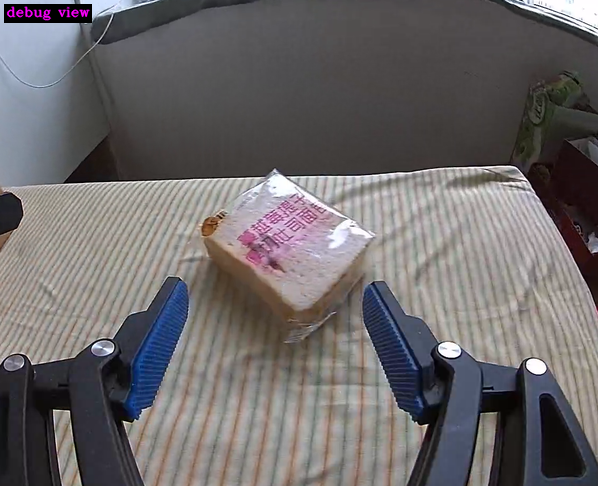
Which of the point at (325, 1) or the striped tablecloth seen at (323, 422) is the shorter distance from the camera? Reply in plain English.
The closer one is the striped tablecloth seen at (323, 422).
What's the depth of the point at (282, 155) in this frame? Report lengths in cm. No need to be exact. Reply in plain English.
Roughly 76 centimetres.
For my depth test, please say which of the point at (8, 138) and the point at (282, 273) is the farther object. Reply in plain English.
The point at (8, 138) is farther.
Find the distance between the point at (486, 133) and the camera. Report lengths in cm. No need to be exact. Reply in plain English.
Around 68 centimetres.
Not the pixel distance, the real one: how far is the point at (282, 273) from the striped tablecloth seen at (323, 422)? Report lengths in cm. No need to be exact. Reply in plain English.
Roughly 10 centimetres in a straight line.
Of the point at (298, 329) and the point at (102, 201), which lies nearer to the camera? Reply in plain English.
The point at (298, 329) is closer to the camera.
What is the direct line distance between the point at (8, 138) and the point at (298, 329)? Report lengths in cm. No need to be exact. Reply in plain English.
About 63 centimetres.
